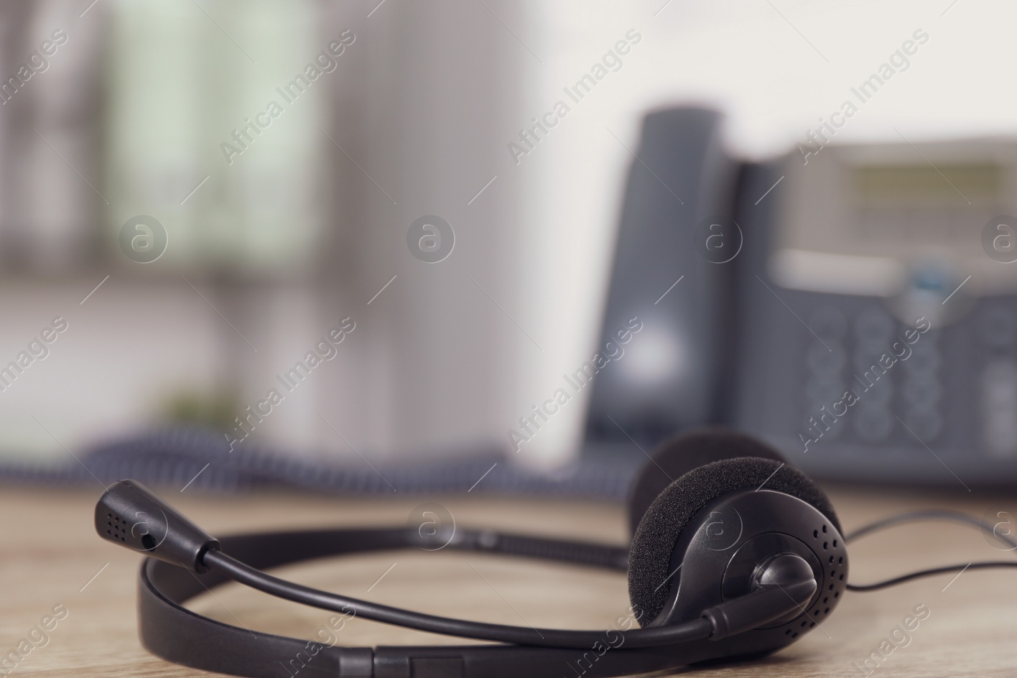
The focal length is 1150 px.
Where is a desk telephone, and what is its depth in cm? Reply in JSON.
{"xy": [859, 306], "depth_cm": 47.3}
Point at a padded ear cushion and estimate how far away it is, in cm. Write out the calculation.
Pixel: (689, 503)
Opposite edges: (626, 572), (785, 465)
Span in the image = sqrt((785 - 626)**2 + (572 - 465)**2) = 192 px
True span ~ 4.5 cm
Distance from the camera = focal length * true span / span in the image = 1150 * 4.5 / 192 = 27.0 cm
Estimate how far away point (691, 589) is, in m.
0.26
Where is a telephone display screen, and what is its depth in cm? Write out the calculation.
Pixel: (928, 184)
Opposite edges: (854, 185), (1002, 180)
Span in the image = sqrt((1002 - 854)**2 + (185 - 180)**2) = 148 px
True span ~ 6.4 cm
Distance from the camera = focal length * true span / span in the image = 1150 * 6.4 / 148 = 49.7 cm
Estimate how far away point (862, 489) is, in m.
0.47
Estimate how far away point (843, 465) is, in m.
0.46
